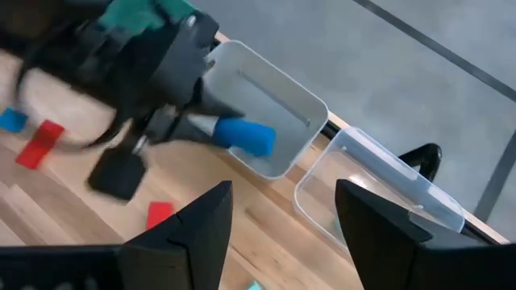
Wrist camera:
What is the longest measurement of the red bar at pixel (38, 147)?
~7.5 cm
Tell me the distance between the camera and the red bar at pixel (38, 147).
~39.6 cm
